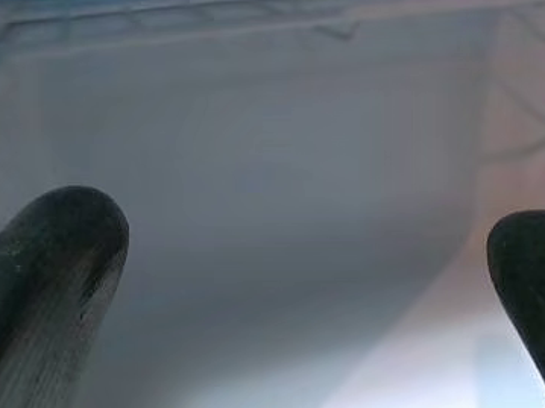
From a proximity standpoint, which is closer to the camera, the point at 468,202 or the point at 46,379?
the point at 46,379

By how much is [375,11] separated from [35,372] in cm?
26.5

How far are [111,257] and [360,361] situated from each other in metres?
0.26

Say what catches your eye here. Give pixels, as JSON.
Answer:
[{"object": "fridge", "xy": [263, 153]}]

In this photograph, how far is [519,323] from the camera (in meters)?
0.10

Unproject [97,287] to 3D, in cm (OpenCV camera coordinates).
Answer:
(-2.6, 1.2, 9.2)

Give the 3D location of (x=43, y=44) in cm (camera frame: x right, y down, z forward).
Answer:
(-8.6, -6.0, 22.7)

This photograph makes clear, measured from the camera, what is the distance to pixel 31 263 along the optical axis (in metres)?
0.07

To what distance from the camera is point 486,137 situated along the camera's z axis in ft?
1.28

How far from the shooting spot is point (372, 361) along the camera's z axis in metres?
0.33

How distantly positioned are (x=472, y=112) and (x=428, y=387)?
0.17 m

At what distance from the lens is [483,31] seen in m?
0.35

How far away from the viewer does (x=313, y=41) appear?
331 mm

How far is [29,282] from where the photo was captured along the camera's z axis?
0.07 meters

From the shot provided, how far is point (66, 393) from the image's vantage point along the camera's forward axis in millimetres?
83

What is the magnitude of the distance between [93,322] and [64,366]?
14 mm

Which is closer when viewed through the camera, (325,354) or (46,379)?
(46,379)

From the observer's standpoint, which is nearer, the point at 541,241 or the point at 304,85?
the point at 541,241
